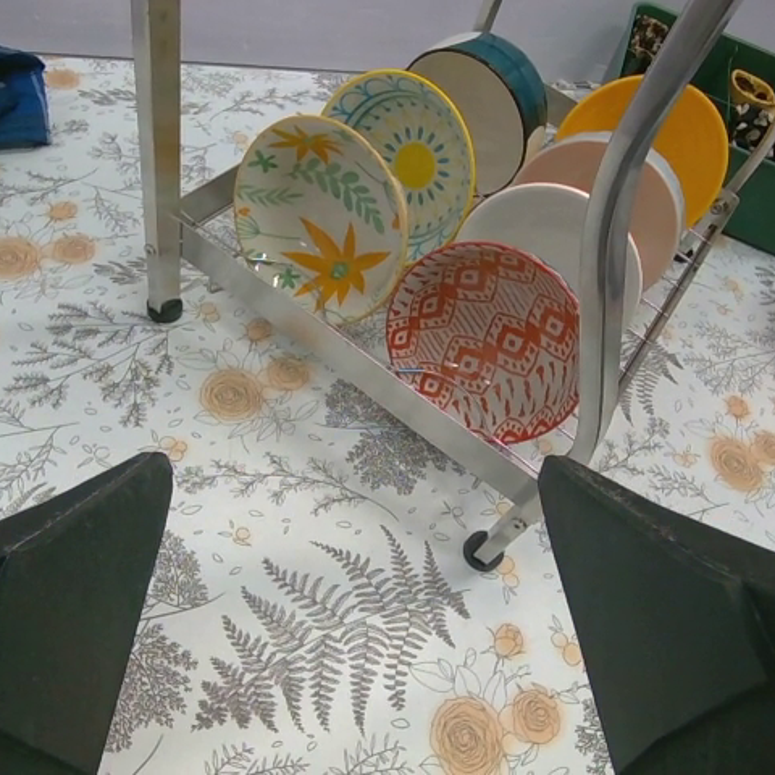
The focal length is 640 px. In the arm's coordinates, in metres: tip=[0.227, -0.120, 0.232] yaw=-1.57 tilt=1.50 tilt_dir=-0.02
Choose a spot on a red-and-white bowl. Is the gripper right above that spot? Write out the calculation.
Red-and-white bowl: at (488, 338)
Where the gripper would land: (257, 668)
Gap right in the image ~ 0.114 m
Gap up in the image ~ 0.179 m
Image right, in the arm's axes = (cos(yaw), sin(yaw)) = (cos(-1.57), sin(-1.57)) = (0.001, -1.000)
Image up, in the arm's axes = (-sin(yaw), cos(yaw)) = (1.000, 0.001)
Move = gap right * image right + gap up * image up = 0.114 * (0.001, -1.000) + 0.179 * (1.000, 0.001) = (0.179, -0.114) m
Goal = tip + move = (0.227, -0.120) + (0.179, -0.114) = (0.406, -0.234) m
Distance to move = sqrt(0.179**2 + (-0.114)**2) = 0.212 m
Lined up (within 0.02 m)? 0.212 >= 0.02, so no
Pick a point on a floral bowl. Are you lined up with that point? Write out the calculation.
Floral bowl: at (323, 217)
Where the gripper would land: (257, 668)
Gap right in the image ~ 0.009 m
Gap up in the image ~ 0.258 m
Image right, in the arm's axes = (cos(yaw), sin(yaw)) = (cos(-1.57), sin(-1.57)) = (0.001, -1.000)
Image up, in the arm's axes = (-sin(yaw), cos(yaw)) = (1.000, 0.001)
Move = gap right * image right + gap up * image up = 0.009 * (0.001, -1.000) + 0.258 * (1.000, 0.001) = (0.258, -0.009) m
Goal = tip + move = (0.227, -0.120) + (0.258, -0.009) = (0.485, -0.129) m
Distance to move = sqrt(0.258**2 + (-0.009)**2) = 0.258 m
Lined up (within 0.02 m)? 0.258 >= 0.02, so no
